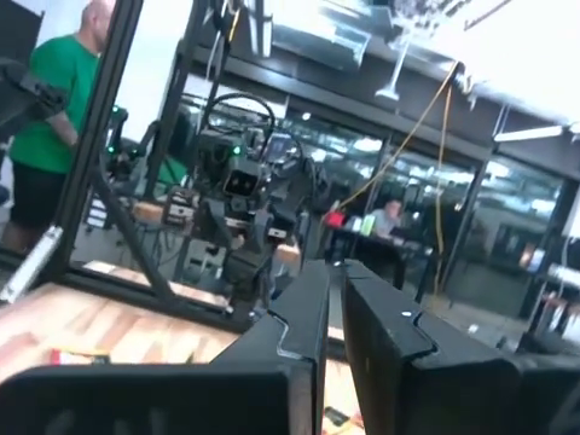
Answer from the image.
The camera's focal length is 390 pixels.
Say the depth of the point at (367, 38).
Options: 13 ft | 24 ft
13 ft
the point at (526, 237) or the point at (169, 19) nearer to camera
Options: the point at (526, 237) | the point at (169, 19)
the point at (169, 19)
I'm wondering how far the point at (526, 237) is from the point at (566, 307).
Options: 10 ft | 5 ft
5 ft
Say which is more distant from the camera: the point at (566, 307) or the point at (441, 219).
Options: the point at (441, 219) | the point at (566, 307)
the point at (441, 219)
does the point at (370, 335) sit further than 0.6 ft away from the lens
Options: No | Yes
No
